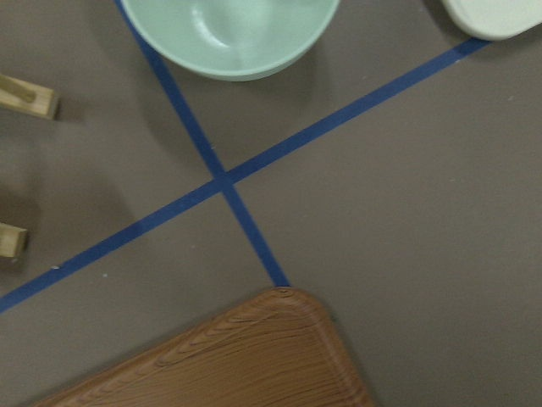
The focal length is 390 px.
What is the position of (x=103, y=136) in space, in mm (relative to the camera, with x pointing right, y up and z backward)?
(-121, 49, -283)

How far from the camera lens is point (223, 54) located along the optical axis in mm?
273

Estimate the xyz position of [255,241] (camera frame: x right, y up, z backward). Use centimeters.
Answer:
(-1.1, -2.6, -27.9)

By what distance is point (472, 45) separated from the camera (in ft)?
0.92

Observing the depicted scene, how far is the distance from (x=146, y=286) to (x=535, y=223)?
279 mm

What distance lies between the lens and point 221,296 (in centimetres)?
27.8

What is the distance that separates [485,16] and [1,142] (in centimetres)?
35.7

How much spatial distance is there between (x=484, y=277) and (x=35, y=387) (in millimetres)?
327

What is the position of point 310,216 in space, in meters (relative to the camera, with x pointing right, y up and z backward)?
(0.028, -0.008, -0.279)

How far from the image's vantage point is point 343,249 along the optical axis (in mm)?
278

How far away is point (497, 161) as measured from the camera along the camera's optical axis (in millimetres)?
279

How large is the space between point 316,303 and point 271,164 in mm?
102

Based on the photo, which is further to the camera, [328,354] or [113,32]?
[113,32]

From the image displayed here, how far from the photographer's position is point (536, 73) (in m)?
0.28

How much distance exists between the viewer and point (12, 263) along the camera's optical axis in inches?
11.07

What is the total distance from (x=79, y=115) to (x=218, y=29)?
11.8cm

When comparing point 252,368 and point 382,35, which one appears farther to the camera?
point 382,35

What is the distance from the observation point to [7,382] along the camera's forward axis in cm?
27.8

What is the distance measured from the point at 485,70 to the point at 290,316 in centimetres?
22.1

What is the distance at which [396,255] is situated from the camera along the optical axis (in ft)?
0.91

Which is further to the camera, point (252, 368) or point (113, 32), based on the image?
point (113, 32)
